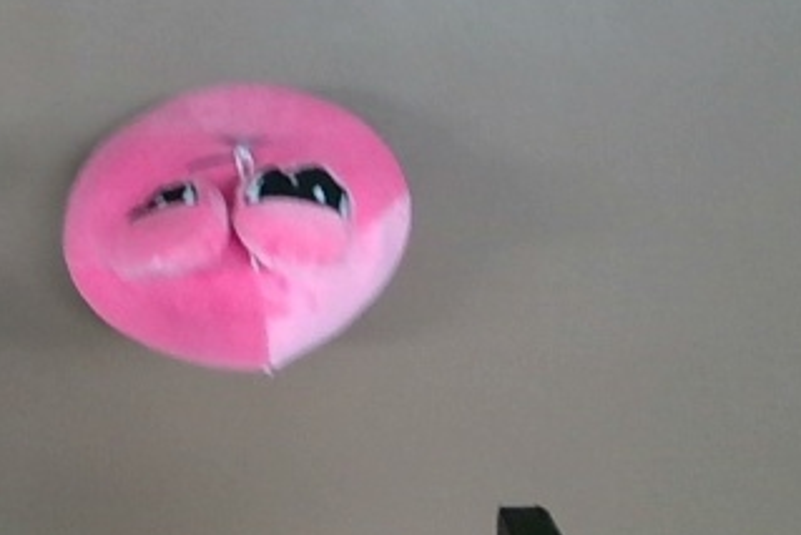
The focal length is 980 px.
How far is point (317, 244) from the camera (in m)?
0.43
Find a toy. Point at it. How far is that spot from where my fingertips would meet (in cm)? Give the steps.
Where the fingertips would meet: pixel (213, 523), depth ≈ 16.4 cm
Toy: pixel (239, 217), depth ≈ 43.6 cm
Forward = object depth − fingertip depth = 43.6 − 16.4 = 27.2 cm
Right of the fingertips ≈ -0.6 cm
Down from the fingertips ≈ -3.8 cm
Straight-line distance = √(forward² + right² + down²) = √(27.2² + (-0.6)² + (-3.8)²) = 27.5 cm
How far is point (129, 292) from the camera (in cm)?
48.8
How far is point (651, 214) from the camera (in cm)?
60.4
